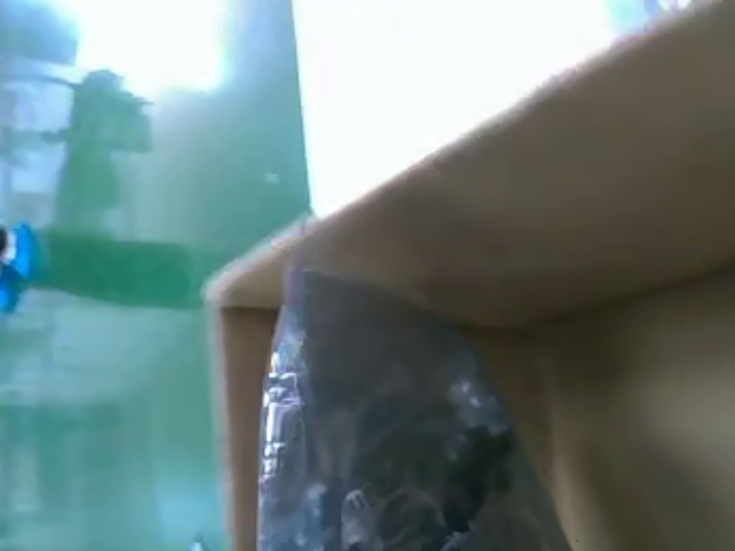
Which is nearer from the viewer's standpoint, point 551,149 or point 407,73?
point 551,149

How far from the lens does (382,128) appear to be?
0.477 meters

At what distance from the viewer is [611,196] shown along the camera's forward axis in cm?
22.6

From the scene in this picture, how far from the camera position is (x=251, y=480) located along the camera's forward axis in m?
0.263

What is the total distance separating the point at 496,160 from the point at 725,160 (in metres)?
0.058

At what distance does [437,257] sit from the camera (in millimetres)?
259

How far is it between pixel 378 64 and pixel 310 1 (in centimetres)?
9.6

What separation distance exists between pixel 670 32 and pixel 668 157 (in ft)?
0.186

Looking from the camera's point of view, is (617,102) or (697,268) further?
(697,268)

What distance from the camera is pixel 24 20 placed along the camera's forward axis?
4.177 m

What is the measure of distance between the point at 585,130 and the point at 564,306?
0.156 m

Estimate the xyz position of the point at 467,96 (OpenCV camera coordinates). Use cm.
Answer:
(4.8, -8.8, 42.6)

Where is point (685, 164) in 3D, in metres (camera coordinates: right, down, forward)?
(0.075, -0.026, 0.212)

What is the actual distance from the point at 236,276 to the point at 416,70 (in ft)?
0.775

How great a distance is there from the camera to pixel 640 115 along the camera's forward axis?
7.21 inches

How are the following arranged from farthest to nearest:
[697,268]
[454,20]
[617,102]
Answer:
[454,20]
[697,268]
[617,102]

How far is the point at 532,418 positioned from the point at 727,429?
7.7 centimetres

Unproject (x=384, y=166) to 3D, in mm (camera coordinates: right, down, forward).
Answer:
(8, -60, 471)

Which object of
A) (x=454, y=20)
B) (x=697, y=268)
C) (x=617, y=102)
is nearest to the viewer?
(x=617, y=102)

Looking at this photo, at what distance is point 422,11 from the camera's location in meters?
0.462

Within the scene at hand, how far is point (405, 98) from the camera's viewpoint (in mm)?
465

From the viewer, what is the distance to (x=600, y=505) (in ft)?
1.096

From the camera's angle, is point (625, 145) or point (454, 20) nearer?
point (625, 145)
